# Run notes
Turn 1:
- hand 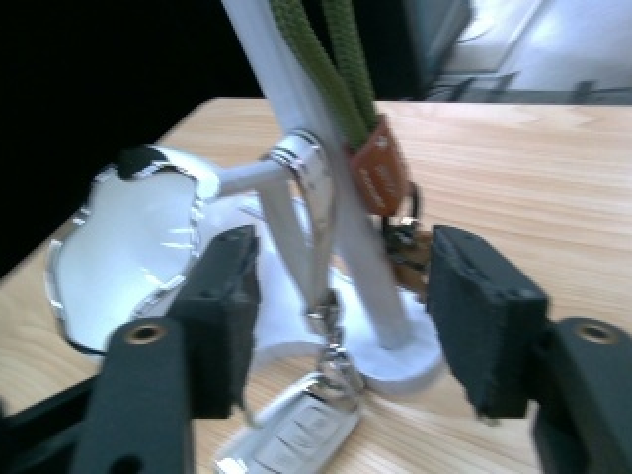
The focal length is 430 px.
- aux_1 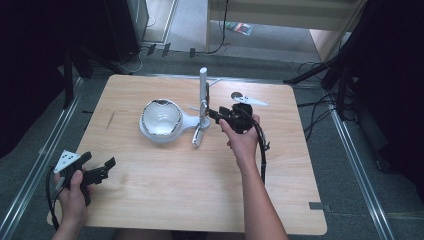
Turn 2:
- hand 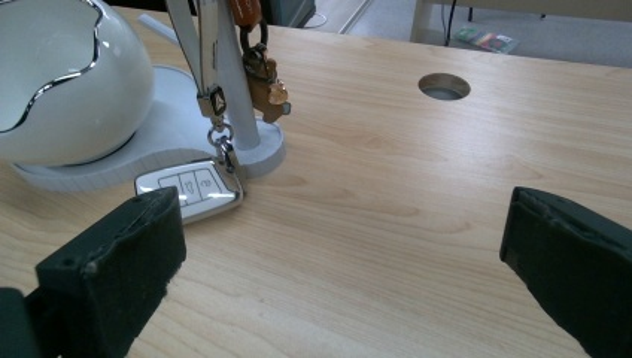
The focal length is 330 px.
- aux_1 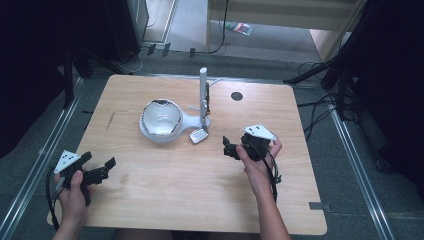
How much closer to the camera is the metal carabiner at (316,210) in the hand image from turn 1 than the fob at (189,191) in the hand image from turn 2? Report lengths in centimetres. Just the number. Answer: 7.0
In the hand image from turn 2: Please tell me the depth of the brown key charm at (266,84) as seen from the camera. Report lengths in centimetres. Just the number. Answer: 23.0
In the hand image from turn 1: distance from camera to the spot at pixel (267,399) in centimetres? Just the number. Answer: 24.3
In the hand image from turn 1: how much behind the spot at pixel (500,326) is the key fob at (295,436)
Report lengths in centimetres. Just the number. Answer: 12.7
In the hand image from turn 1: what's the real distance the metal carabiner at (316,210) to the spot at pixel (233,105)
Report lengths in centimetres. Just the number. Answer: 44.4
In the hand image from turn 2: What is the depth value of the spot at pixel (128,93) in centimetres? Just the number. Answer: 22.3
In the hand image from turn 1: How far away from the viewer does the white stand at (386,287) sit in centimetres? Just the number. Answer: 19.4
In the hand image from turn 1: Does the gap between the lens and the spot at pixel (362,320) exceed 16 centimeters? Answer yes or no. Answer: yes
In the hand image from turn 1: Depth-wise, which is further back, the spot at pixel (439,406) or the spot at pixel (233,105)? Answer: spot at pixel (233,105)
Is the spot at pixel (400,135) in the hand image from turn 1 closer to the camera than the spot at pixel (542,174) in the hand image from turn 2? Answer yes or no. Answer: no
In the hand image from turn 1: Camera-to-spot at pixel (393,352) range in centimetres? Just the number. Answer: 22.2
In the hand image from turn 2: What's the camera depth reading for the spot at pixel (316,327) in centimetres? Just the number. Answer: 17.3
